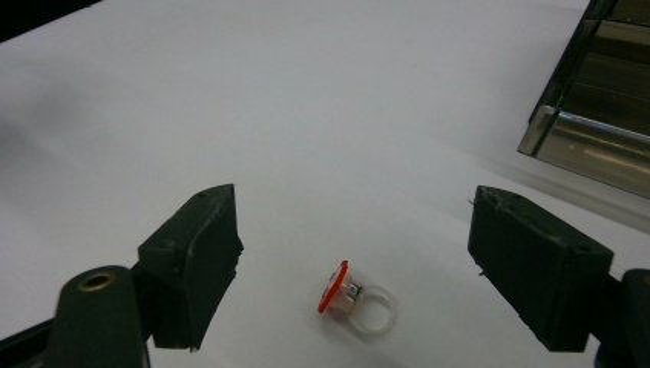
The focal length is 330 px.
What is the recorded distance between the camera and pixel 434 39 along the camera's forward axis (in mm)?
300

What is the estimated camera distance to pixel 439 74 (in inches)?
10.42

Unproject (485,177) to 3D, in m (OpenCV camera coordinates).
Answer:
(0.096, -0.005, 0.197)

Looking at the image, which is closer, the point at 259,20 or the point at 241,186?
the point at 241,186

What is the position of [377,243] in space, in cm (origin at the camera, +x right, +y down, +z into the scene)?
(2.9, 3.1, 17.6)

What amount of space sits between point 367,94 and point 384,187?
92 millimetres

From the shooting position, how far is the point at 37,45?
358mm

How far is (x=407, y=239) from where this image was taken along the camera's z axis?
175 millimetres

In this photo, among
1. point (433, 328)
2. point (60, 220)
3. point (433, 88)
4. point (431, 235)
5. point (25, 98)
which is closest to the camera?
point (433, 328)

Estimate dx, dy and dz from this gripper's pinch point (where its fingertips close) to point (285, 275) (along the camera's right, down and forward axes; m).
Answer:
(-0.028, 0.037, 0.056)

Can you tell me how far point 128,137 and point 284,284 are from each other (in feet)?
0.572

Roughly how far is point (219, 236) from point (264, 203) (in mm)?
114

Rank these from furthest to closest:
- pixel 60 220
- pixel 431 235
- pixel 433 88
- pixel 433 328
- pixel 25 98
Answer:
pixel 25 98
pixel 433 88
pixel 60 220
pixel 431 235
pixel 433 328

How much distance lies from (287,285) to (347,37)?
0.246m

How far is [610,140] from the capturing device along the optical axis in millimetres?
132

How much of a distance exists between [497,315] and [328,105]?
0.175 m

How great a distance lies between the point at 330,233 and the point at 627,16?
0.176 m

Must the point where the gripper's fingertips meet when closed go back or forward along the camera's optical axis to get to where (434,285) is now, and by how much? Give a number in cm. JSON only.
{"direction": "forward", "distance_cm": 4.6}

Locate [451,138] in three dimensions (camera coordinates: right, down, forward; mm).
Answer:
(84, -30, 219)

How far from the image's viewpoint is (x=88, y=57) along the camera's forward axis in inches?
13.08

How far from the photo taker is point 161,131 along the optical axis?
0.821 ft

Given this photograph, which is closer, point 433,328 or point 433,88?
point 433,328

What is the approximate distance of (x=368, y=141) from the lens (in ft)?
0.734

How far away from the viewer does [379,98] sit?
25.2 centimetres

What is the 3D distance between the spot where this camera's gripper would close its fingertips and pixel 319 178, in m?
0.096

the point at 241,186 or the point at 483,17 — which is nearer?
the point at 241,186

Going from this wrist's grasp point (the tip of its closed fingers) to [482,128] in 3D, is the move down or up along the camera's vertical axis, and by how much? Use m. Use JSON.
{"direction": "up", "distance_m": 0.046}
